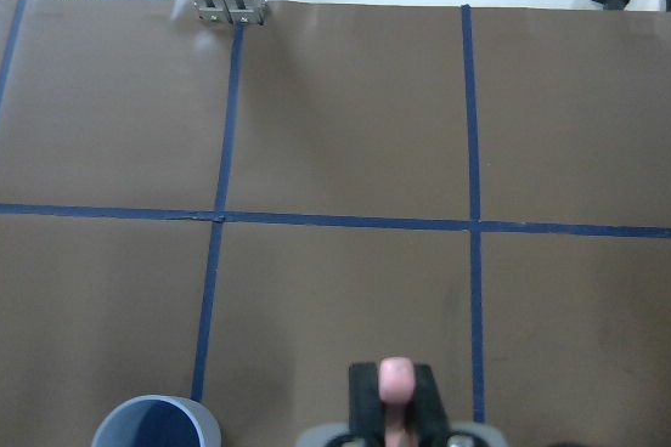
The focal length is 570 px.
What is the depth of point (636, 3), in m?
0.659
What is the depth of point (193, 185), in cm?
54.6
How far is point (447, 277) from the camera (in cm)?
51.3
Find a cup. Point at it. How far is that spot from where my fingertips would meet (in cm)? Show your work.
Where the fingertips would meet: pixel (389, 399), depth ≈ 16.0 cm
Cup: pixel (157, 441), depth ≈ 46.3 cm
Forward = object depth - fingertip depth = 46.3 - 16.0 = 30.3 cm
Right of the fingertips ≈ -16.8 cm
Down from the fingertips ≈ 14.4 cm
Total distance = √(forward² + right² + down²) = √(30.3² + (-16.8)² + 14.4²) = 37.5 cm
